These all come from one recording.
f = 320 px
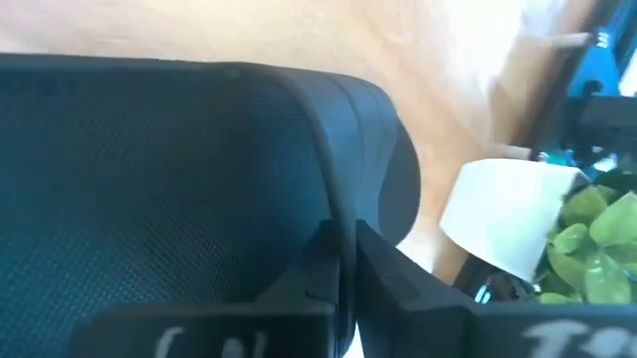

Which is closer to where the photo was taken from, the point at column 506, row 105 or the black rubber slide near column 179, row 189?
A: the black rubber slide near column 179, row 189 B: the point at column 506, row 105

A

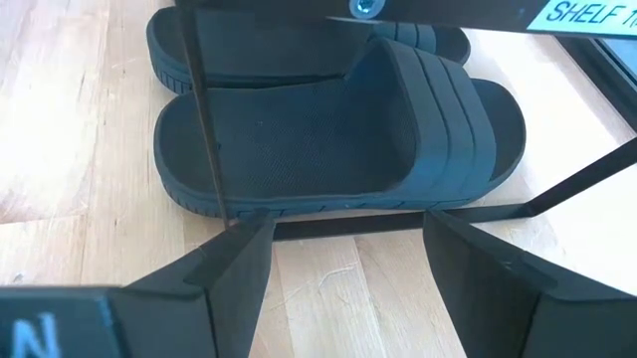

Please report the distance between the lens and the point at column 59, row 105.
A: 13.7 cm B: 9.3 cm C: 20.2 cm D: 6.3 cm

C

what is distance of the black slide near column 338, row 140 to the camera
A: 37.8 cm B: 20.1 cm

B

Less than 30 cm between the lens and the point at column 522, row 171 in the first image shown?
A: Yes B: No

A

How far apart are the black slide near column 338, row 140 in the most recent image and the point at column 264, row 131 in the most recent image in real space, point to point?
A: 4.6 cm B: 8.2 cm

A

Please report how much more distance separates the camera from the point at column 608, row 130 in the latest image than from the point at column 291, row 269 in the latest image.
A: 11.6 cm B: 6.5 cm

A

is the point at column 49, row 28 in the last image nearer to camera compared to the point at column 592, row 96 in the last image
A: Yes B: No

A

